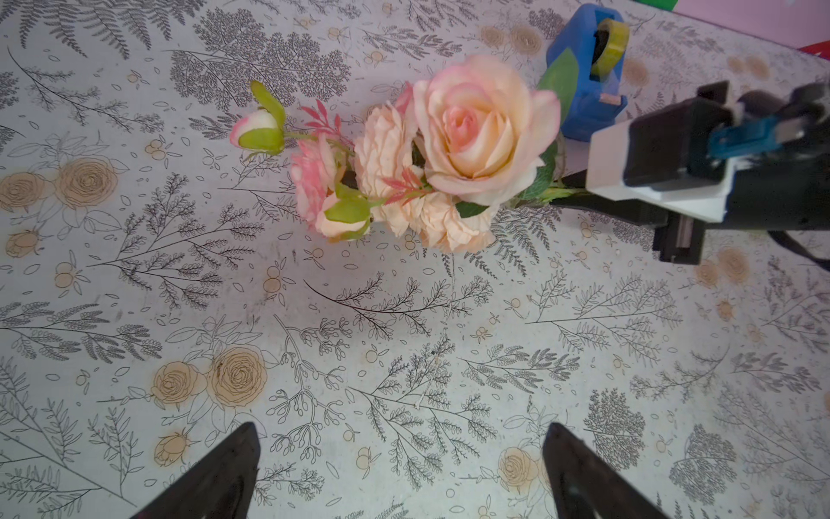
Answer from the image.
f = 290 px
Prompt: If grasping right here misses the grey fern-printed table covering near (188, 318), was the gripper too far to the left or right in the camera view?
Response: Right.

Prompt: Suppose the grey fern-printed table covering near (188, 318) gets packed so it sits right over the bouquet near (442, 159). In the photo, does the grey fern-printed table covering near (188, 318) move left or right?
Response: Right.

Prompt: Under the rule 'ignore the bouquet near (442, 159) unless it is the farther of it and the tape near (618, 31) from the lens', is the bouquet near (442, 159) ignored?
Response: Yes.

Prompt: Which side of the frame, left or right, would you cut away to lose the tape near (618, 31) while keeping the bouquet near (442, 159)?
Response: Right.

